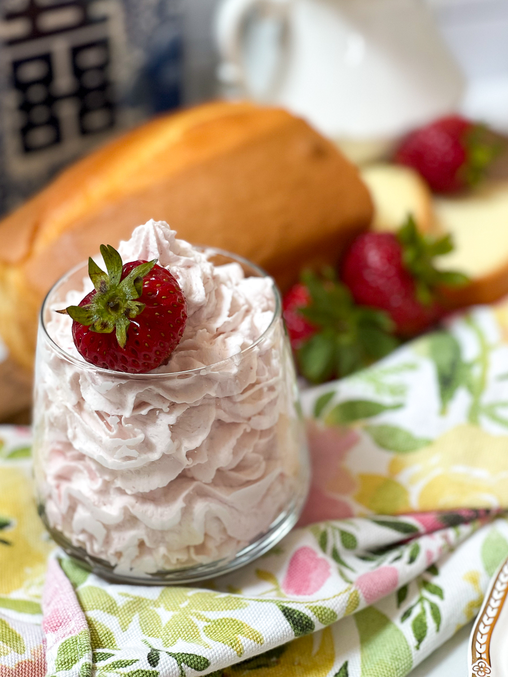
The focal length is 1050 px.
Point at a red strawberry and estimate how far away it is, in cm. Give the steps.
Location: (128, 315)
Opposite edges: (115, 370), (141, 260)
Apparent size = √((141 - 115)² + (370 - 260)²) = 113 px
Physical size ≈ 2.9 cm
Distance from the camera = focal length · physical size / apparent size = 1050 · 2.9 / 113 = 26.9 cm
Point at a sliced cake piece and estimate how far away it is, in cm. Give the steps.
Location: (398, 197)
Opposite edges: (366, 166), (432, 231)
Apparent size = √((432 - 366)² + (231 - 166)²) = 93 px
Physical size ≈ 4.1 cm
Distance from the camera = focal length · physical size / apparent size = 1050 · 4.1 / 93 = 46.3 cm
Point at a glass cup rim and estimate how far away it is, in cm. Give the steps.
Location: (167, 374)
Opposite edges: (51, 346), (281, 301)
Apparent size = √((281 - 51)² + (346 - 301)²) = 234 px
Physical size ≈ 6.2 cm
Distance from the camera = focal length · physical size / apparent size = 1050 · 6.2 / 234 = 27.8 cm
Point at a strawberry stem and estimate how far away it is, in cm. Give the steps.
Location: (340, 331)
Opposite edges: (312, 273), (355, 370)
Apparent size = √((355 - 312)² + (370 - 273)²) = 106 px
Physical size ≈ 4.1 cm
Distance from the camera = focal length · physical size / apparent size = 1050 · 4.1 / 106 = 40.6 cm
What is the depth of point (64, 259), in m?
0.377
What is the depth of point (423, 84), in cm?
47.7
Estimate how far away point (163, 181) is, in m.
0.401
